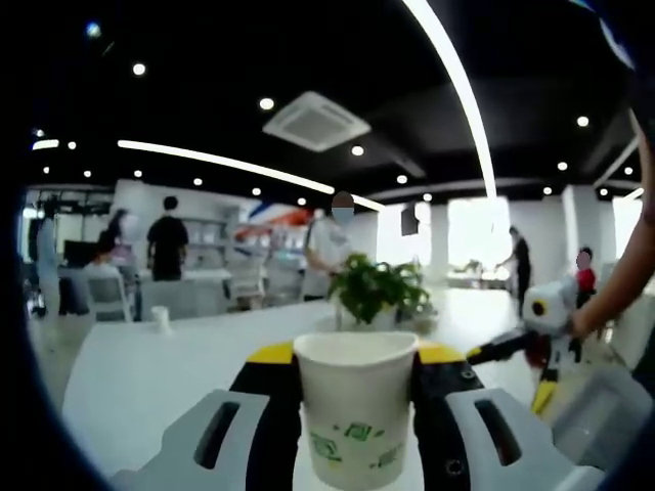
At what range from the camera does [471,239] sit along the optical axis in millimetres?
4562

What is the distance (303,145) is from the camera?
2.531 metres

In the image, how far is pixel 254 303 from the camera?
2.637 metres

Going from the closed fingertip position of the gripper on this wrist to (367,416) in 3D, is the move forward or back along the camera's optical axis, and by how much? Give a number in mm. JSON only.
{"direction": "back", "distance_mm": 50}

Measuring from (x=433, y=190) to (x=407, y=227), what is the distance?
278.7 centimetres

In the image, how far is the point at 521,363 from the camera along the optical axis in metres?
0.413

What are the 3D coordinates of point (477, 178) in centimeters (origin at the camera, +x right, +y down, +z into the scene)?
(265.7, -152.4, 382.1)

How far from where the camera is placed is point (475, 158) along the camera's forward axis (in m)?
3.117

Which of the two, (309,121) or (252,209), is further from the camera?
(252,209)

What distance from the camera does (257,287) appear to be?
8.858ft

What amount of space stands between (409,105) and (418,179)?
2.565 metres

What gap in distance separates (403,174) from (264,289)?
3.450 meters

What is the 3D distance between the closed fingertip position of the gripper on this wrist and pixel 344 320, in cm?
88.8

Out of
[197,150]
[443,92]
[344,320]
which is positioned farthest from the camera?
[197,150]

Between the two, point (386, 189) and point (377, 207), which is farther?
point (377, 207)

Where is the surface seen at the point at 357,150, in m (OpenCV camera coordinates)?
(0.106, -1.409, 2.832)

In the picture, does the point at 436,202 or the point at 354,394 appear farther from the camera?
the point at 436,202

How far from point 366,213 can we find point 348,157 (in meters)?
2.696

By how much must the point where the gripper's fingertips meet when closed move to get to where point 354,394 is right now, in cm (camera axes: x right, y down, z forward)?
(0.4, 0.6, -5.1)

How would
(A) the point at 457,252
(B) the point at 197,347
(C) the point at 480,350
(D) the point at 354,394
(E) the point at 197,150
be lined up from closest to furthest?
(D) the point at 354,394, (C) the point at 480,350, (B) the point at 197,347, (E) the point at 197,150, (A) the point at 457,252

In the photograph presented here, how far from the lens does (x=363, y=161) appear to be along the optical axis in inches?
148.26

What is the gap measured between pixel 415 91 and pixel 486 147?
48.41 inches

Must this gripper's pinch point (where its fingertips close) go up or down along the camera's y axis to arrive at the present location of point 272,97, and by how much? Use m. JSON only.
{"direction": "up", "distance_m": 1.771}

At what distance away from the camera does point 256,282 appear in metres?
2.727

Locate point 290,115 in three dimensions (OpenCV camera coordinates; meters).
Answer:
(-0.629, -1.430, 1.903)

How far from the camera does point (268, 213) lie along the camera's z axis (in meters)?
5.496

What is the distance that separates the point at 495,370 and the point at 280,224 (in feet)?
19.337
